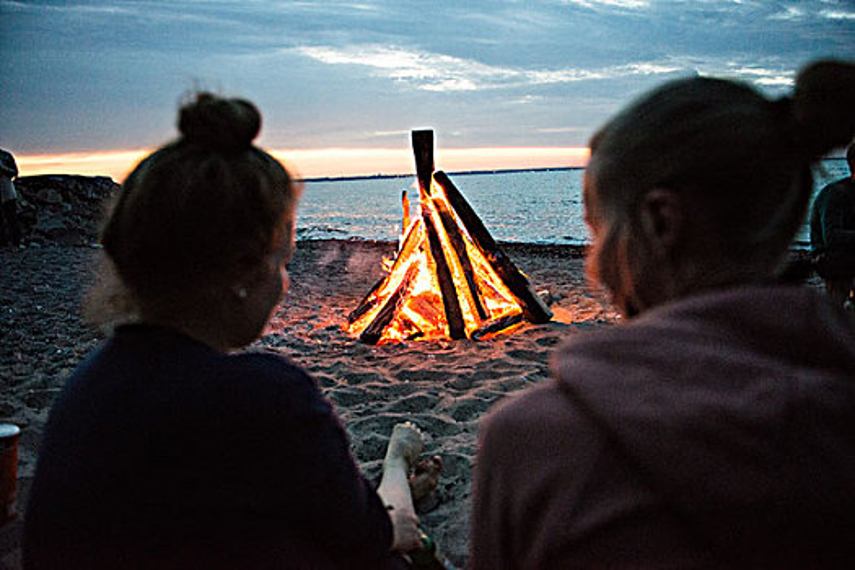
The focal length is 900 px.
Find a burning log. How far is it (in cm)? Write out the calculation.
Location: (445, 272)
Opposite edges: (425, 131), (453, 337)
Size in the image = √((453 - 425)² + (337 - 131)²) = 208 px
True size ≈ 115.0 cm
Depth = focal length × true size / size in the image = 900 × 115.0 / 208 = 497.6 cm
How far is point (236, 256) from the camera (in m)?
2.275
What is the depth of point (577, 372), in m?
2.019
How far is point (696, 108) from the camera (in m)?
2.045
